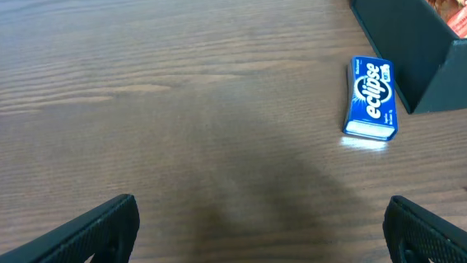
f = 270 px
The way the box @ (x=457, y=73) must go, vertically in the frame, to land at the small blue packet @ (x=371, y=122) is down.
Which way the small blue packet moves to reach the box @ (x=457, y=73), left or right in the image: right.
